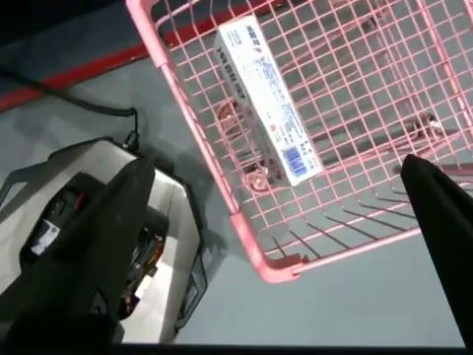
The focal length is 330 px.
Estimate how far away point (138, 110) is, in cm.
97.1
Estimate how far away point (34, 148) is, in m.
0.977
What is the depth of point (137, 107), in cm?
97.0
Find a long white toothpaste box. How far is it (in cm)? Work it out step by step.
Pixel: (257, 88)
Opposite edges: (228, 23), (299, 182)
Apparent span = √((299 − 228)² + (182 − 23)²) = 174 px
Real span ≈ 19.8 cm
Depth = focal length × real span / apparent span = 330 × 19.8 / 174 = 37.6 cm
